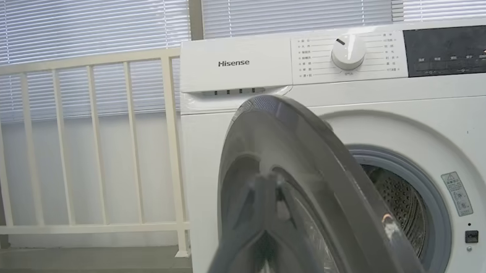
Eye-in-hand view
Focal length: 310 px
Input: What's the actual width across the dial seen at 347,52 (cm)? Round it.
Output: ~5 centimetres
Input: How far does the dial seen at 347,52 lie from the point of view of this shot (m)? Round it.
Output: ~0.49 metres
